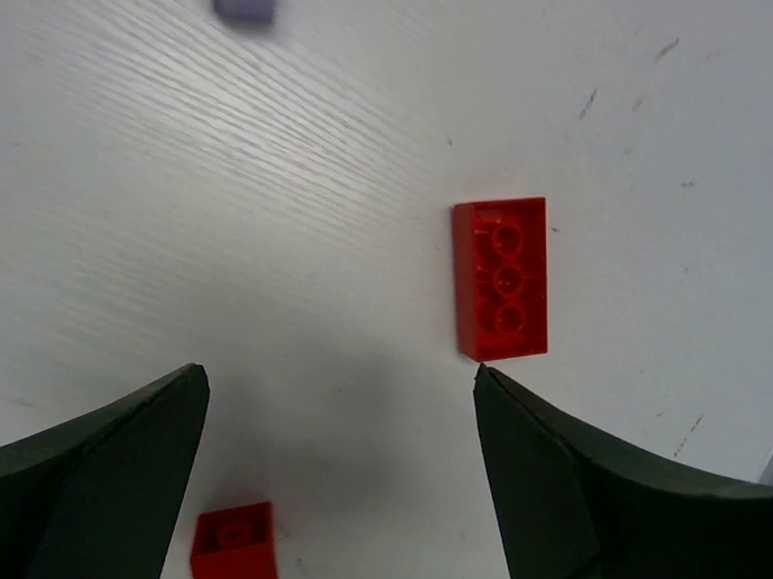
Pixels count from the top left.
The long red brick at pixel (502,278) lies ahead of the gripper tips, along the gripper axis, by 0.063 m.
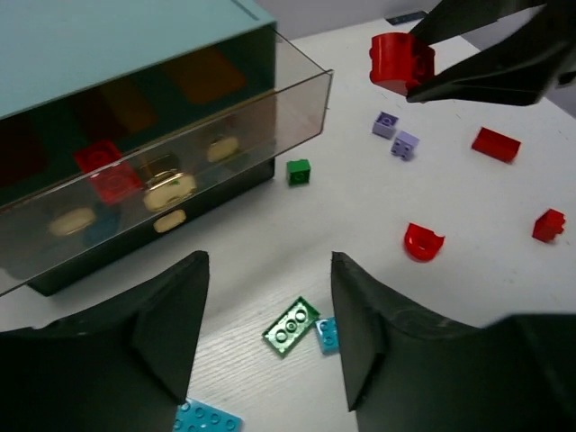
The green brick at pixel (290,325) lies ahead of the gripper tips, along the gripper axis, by 0.079 m.
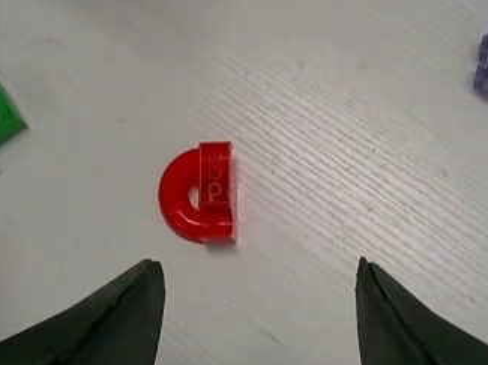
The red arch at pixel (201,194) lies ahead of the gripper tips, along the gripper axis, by 0.108 m.
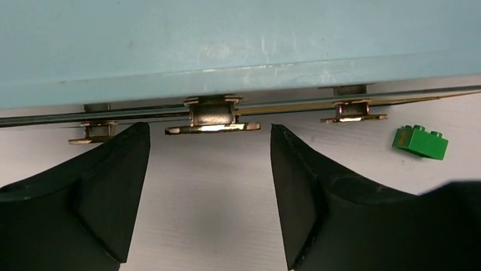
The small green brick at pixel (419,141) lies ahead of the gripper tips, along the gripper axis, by 0.069 m.
